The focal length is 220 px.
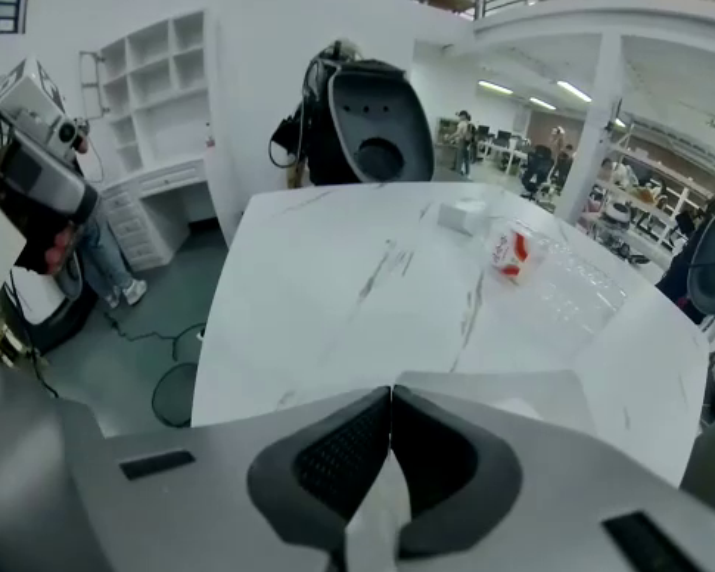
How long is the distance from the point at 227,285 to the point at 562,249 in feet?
1.694

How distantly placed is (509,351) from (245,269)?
0.295 meters

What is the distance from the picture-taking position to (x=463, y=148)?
3.905 metres

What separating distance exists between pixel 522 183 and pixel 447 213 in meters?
4.348

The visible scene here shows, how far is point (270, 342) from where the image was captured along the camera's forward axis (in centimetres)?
18.3

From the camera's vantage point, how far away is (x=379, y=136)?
64.2cm

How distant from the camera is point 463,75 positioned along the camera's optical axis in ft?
10.657

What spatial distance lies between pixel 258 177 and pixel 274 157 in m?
0.245

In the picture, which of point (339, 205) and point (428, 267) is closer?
point (428, 267)

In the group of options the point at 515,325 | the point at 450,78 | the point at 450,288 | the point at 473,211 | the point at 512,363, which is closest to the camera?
the point at 512,363

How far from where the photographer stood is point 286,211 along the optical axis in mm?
386

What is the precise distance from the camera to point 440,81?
329.0 centimetres

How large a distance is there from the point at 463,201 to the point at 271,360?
371 mm

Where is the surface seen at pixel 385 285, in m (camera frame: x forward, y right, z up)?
(0.235, 0.030, 0.001)

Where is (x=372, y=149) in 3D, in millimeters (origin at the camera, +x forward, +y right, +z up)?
(664, 38, 451)

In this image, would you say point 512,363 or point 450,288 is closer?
point 512,363

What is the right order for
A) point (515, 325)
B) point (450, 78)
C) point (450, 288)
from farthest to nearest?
point (450, 78), point (450, 288), point (515, 325)

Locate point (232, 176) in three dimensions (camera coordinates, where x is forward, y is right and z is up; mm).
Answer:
(1795, -1154, 969)

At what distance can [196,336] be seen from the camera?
109.0cm

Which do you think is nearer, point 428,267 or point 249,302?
point 249,302

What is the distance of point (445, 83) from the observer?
3.323m

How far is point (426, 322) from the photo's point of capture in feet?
0.642

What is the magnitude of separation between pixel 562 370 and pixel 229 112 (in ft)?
7.731
